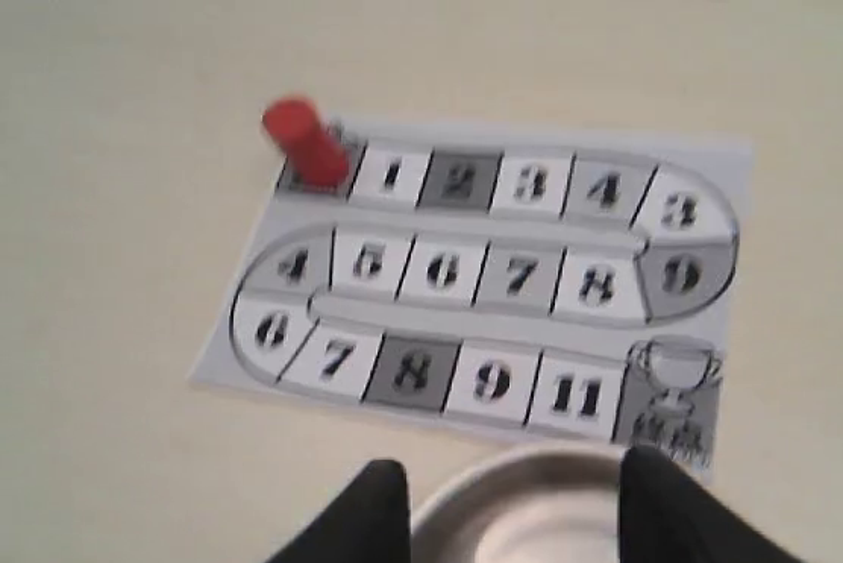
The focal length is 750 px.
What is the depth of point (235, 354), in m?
0.446
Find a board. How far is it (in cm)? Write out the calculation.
Position in the image: (517, 284)
Edge pixels: (256, 225), (727, 309)
Size in pixels = √((727 − 256)² + (309 − 225)²) = 478 px
Real size ≈ 29.5 cm
Distance = focal length × real size ÷ size in pixels = 750 × 29.5 ÷ 478 = 46.3 cm
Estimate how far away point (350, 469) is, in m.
0.402
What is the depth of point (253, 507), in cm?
40.3
